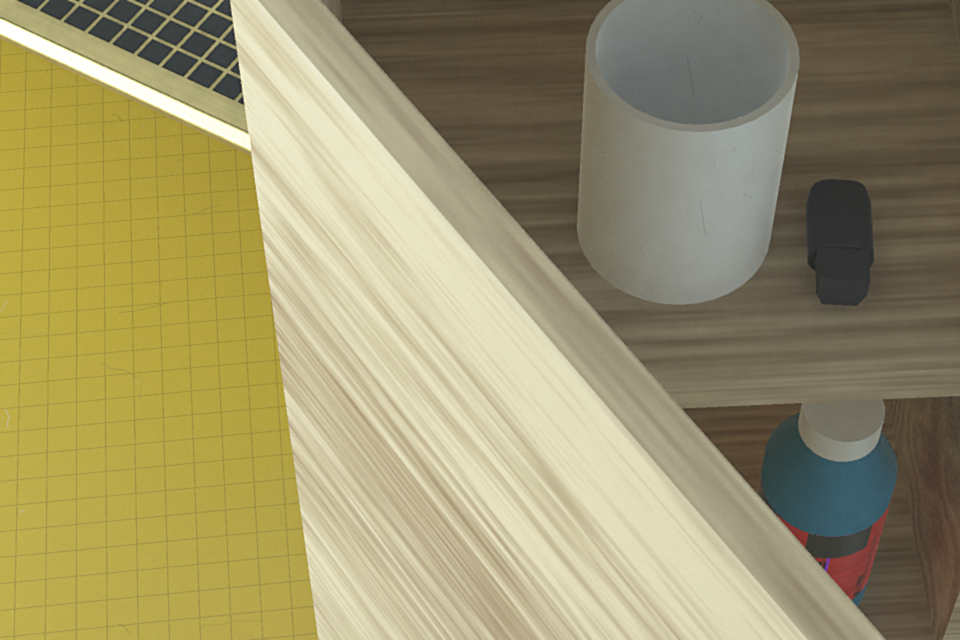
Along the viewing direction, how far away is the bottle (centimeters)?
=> 79.0 centimeters
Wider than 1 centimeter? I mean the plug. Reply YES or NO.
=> YES
